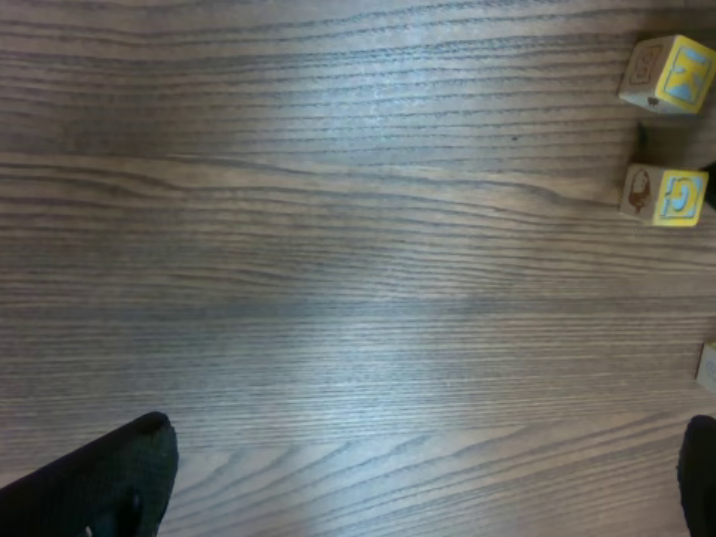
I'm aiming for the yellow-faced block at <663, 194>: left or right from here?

right

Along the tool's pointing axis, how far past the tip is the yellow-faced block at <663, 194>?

roughly 176mm

